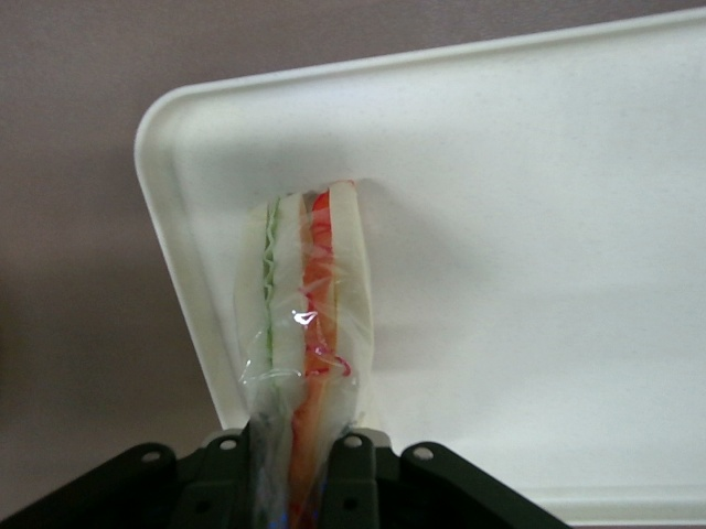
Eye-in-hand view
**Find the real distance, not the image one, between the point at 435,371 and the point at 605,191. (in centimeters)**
12.0 cm

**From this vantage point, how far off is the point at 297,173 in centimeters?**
19.4 cm

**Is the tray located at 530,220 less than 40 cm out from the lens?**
yes

